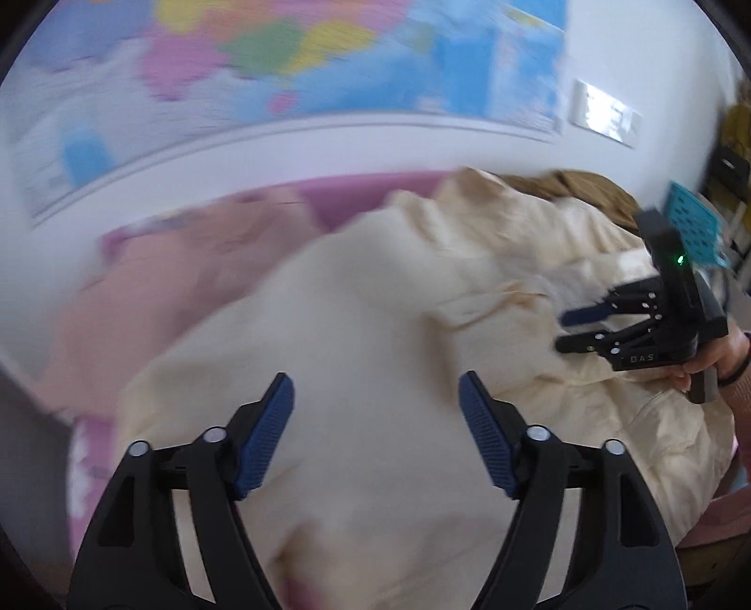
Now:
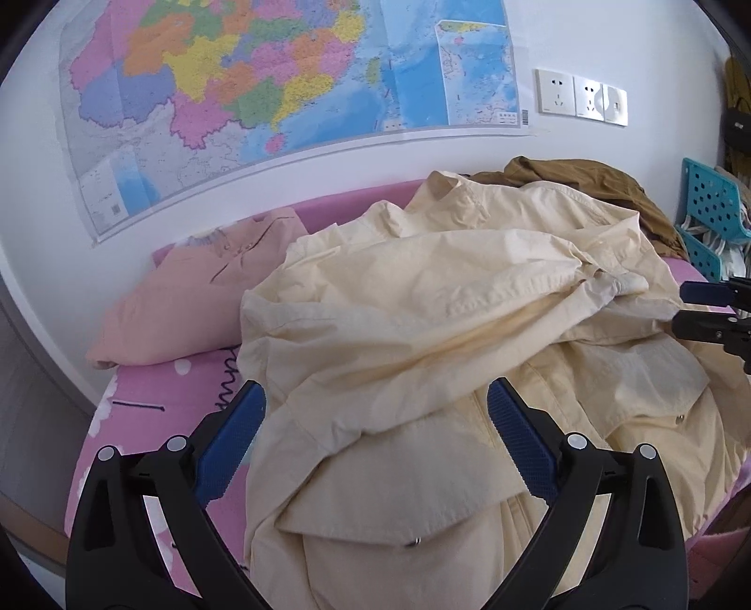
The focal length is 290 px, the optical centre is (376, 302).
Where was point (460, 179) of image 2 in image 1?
[503, 185]
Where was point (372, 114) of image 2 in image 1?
[411, 88]
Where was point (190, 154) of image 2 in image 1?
[162, 107]
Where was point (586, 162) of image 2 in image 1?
[604, 181]
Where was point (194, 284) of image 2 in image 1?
[177, 301]
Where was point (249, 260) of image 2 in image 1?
[251, 264]
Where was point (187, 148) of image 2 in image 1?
[160, 98]
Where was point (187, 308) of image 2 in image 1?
[173, 342]
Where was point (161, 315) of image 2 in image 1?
[132, 347]
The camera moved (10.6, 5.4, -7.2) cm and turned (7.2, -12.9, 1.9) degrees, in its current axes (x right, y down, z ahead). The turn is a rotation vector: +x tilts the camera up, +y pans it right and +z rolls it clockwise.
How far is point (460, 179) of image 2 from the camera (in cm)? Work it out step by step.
Same point in image 1: (503, 185)
Lens distortion: too large to triangulate
Depth by eye ≈ 35.1 cm
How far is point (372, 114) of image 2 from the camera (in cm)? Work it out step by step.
Same point in image 1: (411, 88)
Lens distortion: too large to triangulate
Depth by eye ≈ 37.0 cm
